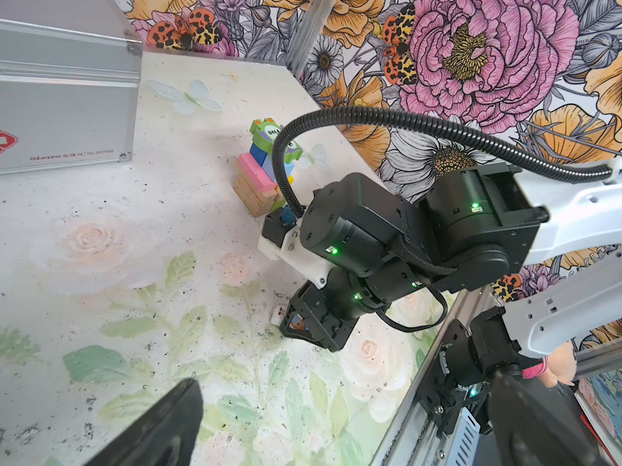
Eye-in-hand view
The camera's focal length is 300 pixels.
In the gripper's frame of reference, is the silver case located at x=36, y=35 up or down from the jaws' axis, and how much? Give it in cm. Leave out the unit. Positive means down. -11.0
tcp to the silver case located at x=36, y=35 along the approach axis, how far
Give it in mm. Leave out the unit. 228
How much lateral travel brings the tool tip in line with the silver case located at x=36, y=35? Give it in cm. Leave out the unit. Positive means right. -25.5
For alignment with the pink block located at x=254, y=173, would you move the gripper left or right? left
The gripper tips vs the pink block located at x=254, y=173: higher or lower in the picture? lower
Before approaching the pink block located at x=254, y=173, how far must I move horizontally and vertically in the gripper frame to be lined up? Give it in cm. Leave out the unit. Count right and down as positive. (-13.2, 4.1)
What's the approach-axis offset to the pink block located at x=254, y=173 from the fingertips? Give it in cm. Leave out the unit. 36.0
